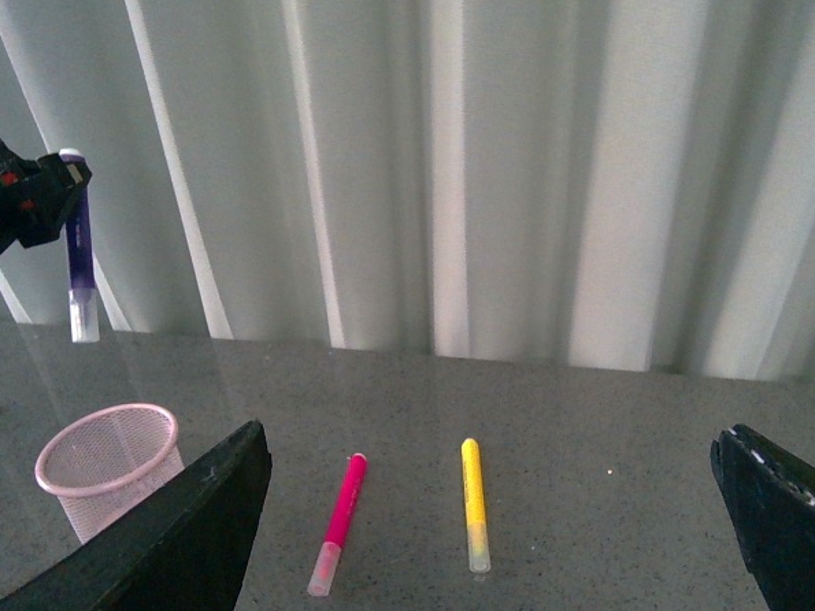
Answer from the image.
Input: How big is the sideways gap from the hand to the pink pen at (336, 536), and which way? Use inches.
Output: 3 in to the left.
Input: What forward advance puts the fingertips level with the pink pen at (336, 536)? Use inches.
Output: Roughly 8 in.
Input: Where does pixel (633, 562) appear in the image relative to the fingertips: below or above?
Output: Below.
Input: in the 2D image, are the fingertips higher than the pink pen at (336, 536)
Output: Yes.
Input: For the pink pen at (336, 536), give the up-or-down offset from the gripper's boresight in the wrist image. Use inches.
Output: 11 in down.
